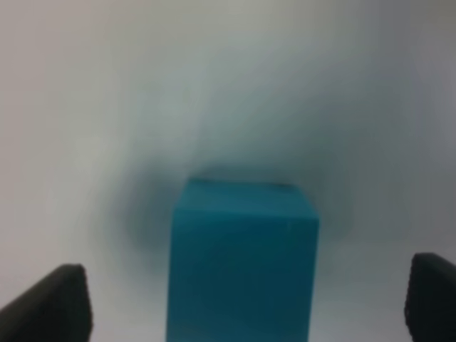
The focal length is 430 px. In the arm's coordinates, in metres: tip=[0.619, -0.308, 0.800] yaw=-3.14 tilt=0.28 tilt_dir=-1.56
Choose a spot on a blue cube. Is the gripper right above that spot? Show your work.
Blue cube: pixel (241, 264)
Going straight down, the gripper lands at: (238, 279)
Error right in the image ≈ 0.000 m
Error up in the image ≈ 0.006 m
Image right, in the arm's axes = (cos(yaw), sin(yaw)) = (cos(-3.14), sin(-3.14)) = (-1.000, -0.002)
Image up, in the arm's axes = (-sin(yaw), cos(yaw)) = (0.002, -1.000)
Move = error right * image right + error up * image up = 0.000 * (-1.000, -0.002) + 0.006 * (0.002, -1.000) = (0.000, -0.006) m
New position = tip + move = (0.619, -0.308) + (0.000, -0.006) = (0.619, -0.314) m
Distance to move = sqrt(0.000^2 + (-0.006)^2) = 0.006 m
Lined up (within 0.02 m)? 0.006 < 0.02, so yes
